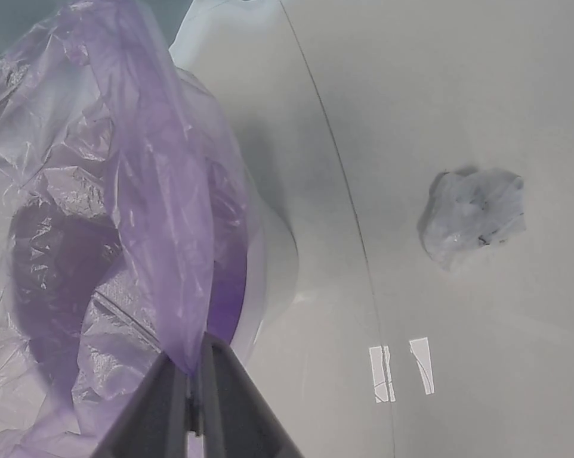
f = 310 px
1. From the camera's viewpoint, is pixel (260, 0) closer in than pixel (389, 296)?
No.
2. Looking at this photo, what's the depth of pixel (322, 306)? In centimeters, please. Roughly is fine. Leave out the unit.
37
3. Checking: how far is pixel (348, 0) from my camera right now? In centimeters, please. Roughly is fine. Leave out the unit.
38
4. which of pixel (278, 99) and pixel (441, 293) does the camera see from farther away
pixel (278, 99)
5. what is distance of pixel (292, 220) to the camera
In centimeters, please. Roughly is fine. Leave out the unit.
39
